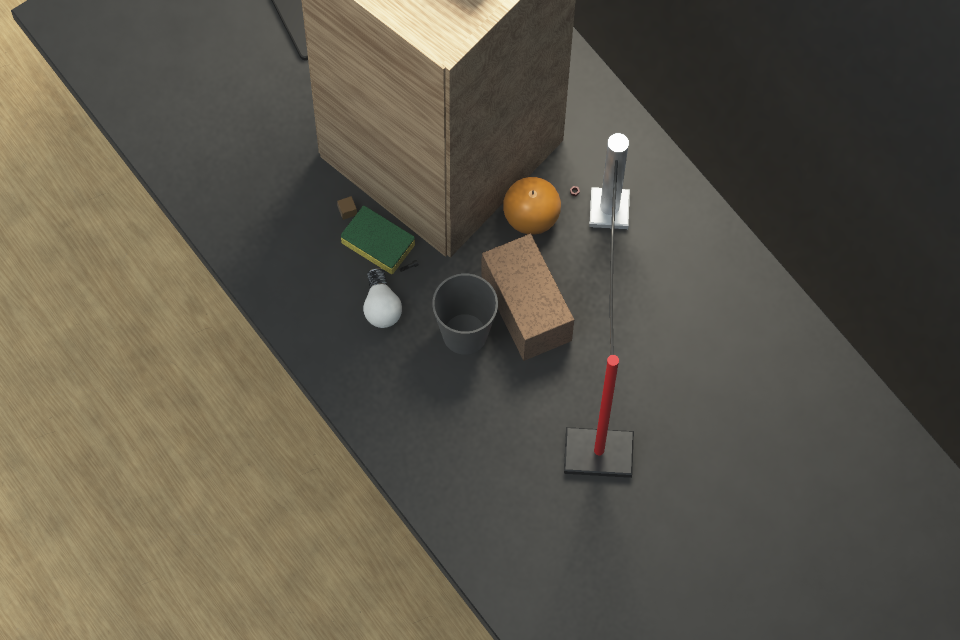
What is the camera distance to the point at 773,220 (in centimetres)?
409.7

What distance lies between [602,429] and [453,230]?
37.8 cm

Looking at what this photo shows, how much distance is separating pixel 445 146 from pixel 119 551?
46.66 inches

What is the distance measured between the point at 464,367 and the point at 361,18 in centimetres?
60.6

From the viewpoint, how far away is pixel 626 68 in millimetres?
4262

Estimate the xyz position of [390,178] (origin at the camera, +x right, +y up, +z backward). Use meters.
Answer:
(-0.127, 0.201, -3.496)

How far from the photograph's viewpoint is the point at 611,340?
10.557 ft

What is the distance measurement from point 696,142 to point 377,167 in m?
0.86

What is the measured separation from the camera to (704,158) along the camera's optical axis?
4.20 metres

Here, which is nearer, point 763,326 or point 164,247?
point 763,326

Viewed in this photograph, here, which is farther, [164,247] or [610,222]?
[164,247]

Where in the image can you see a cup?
(465, 312)

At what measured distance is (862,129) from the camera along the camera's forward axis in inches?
141.87

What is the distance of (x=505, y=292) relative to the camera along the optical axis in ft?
11.39

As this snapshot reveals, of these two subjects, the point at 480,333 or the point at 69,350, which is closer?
the point at 480,333

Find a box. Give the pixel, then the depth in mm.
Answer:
(528, 297), 3469 mm

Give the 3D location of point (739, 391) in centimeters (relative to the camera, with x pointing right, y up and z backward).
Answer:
(36.9, -10.2, -350.0)

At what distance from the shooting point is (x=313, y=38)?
330.0cm

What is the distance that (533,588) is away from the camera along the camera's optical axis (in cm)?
338.4
